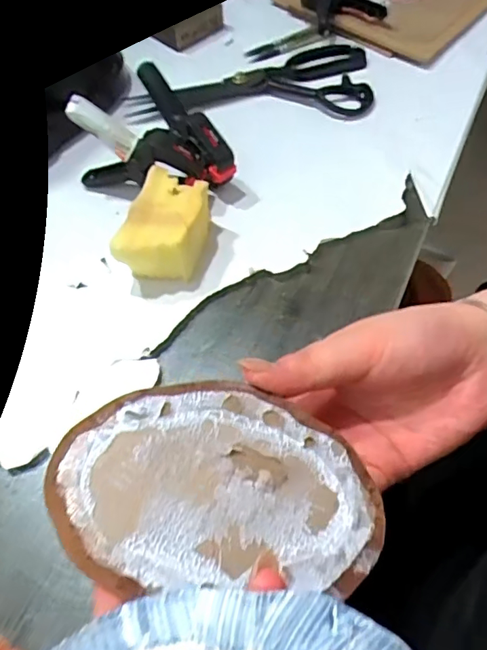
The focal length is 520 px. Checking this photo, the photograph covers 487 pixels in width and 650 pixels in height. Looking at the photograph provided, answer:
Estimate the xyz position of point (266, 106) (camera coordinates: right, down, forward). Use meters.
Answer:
(0.022, -0.216, 0.515)

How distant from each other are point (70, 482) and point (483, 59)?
1.929 feet

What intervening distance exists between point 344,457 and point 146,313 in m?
0.207

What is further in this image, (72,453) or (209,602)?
(72,453)

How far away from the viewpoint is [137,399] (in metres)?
0.215

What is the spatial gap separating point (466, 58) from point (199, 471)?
21.07 inches

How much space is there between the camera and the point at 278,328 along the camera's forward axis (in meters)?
0.378

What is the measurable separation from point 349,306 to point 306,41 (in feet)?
1.091

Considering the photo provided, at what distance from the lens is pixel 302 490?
0.208m

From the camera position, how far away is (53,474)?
0.194 metres

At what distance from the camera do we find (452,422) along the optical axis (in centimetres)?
25.3

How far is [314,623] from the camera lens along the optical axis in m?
0.145

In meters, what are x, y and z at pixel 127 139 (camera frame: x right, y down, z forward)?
(-0.091, -0.145, 0.407)

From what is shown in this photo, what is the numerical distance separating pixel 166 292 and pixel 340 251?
0.458 feet

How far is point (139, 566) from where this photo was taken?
18.1cm

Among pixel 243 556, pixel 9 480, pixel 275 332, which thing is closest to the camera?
pixel 243 556

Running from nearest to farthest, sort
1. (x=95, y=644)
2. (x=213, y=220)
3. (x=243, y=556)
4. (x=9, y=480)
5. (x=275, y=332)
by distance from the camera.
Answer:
1. (x=95, y=644)
2. (x=243, y=556)
3. (x=9, y=480)
4. (x=275, y=332)
5. (x=213, y=220)

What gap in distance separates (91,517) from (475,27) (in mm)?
571

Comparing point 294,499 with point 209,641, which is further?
point 294,499

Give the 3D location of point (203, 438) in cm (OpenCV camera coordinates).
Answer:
(-1.6, 4.6, 21.0)

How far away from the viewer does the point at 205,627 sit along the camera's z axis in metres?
0.145

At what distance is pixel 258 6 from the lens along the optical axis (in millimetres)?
644

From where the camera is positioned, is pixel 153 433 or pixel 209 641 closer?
pixel 209 641
